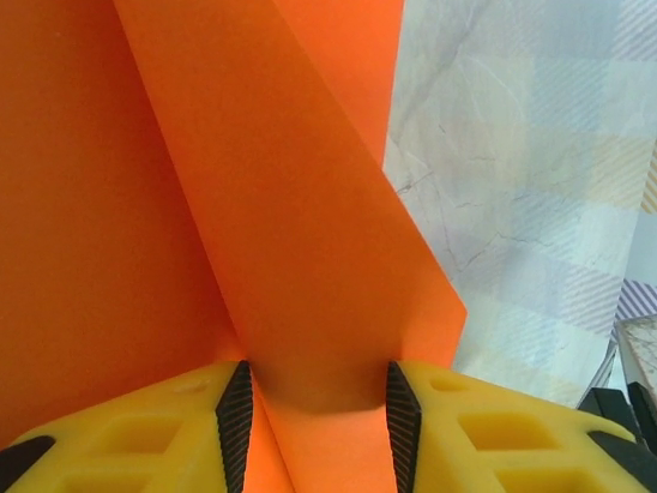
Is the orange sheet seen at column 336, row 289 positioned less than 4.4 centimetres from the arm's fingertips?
yes
